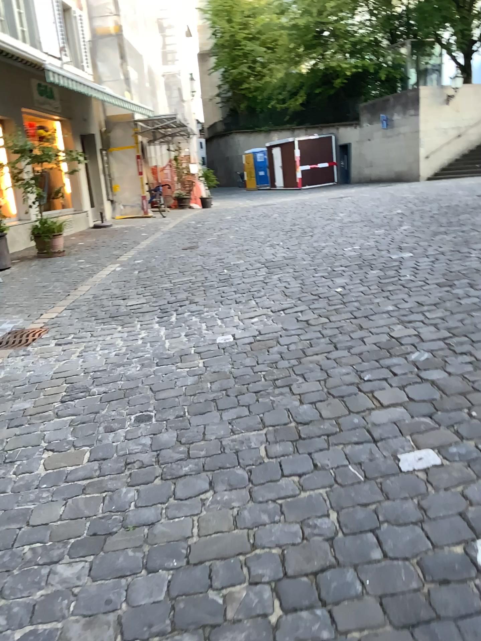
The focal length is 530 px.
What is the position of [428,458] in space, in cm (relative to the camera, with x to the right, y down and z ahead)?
(74, 54, 210)

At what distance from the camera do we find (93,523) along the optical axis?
6.69ft

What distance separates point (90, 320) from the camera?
4.82 meters

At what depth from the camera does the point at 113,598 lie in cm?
167

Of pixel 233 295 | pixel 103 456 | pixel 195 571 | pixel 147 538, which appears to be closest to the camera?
pixel 195 571

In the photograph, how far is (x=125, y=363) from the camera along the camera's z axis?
3.62 metres

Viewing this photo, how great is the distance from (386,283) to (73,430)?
2.87 m

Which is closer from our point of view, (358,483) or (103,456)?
(358,483)

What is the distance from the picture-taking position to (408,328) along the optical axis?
3451 millimetres

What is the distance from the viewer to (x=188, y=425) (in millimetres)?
2655

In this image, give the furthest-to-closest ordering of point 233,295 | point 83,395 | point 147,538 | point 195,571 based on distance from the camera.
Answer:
1. point 233,295
2. point 83,395
3. point 147,538
4. point 195,571

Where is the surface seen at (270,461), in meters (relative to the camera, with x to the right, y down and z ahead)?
(0.13, 0.60, 2.27)

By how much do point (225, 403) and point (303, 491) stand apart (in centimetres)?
87

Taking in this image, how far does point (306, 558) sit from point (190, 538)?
1.38 feet

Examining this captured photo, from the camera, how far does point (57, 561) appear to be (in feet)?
6.12

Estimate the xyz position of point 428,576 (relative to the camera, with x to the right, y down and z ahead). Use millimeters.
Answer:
(557, 757, 1585)

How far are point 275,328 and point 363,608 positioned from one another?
247 cm

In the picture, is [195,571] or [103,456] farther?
[103,456]

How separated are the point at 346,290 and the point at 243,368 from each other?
163 centimetres

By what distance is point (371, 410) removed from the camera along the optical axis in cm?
253

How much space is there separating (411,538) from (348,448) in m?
0.57

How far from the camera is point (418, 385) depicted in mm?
2686

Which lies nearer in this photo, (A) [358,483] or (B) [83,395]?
(A) [358,483]
